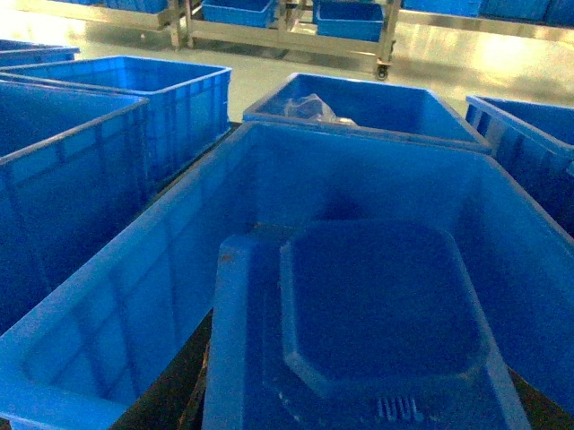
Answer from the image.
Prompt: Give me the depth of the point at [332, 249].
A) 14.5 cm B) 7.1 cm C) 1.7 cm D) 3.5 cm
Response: B

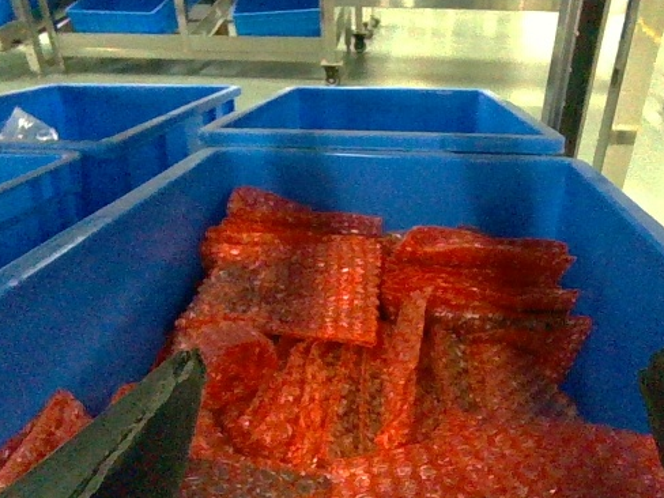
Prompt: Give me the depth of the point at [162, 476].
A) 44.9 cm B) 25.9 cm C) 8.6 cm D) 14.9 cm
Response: C

